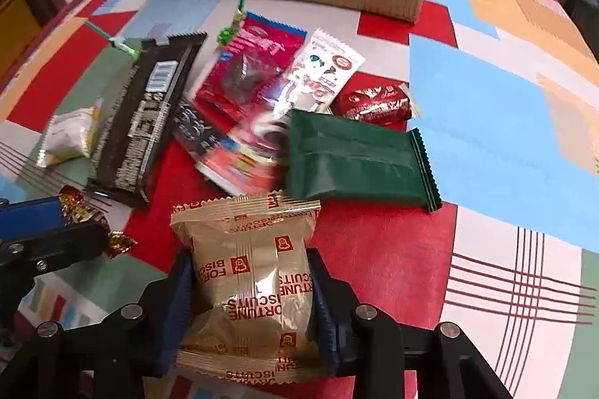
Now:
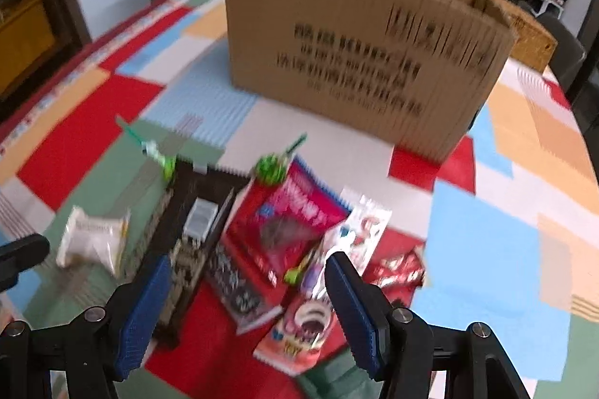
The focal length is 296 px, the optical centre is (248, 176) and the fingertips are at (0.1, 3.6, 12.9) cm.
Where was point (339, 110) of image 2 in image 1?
out of view
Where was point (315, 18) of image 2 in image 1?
out of view
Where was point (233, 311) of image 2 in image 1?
[198, 156]
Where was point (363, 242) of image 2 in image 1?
[333, 71]
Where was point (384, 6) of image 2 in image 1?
out of view
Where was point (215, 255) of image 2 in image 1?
[180, 110]
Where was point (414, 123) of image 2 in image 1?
out of view
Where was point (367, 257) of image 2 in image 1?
[340, 84]
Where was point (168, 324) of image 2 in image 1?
[135, 185]
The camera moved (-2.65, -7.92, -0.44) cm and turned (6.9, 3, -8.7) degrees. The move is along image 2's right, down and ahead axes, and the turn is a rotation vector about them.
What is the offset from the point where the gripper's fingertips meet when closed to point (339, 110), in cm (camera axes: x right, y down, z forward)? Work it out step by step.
Match in image 1: out of view, so can't triangulate
Depth by eye ≈ 25.7 cm
Right of the camera ≈ 8.4 cm
Down from the camera ≈ -6.0 cm
From the fingertips = (right, down, depth) − fingertips = (8.4, -6.0, 25.7) − (0.1, 3.6, 12.9) = (8.3, -9.6, 12.8) cm
Would the fingertips close on that exact spot? no
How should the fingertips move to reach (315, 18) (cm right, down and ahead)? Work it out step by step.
Match in image 1: out of view, so can't triangulate
Depth by eye ≈ 19.6 cm
Right of the camera ≈ 5.1 cm
Down from the camera ≈ -11.9 cm
From the fingertips = (right, down, depth) − fingertips = (5.1, -11.9, 19.6) − (0.1, 3.6, 12.9) = (5.0, -15.5, 6.7) cm
Would the fingertips close on that exact spot? no
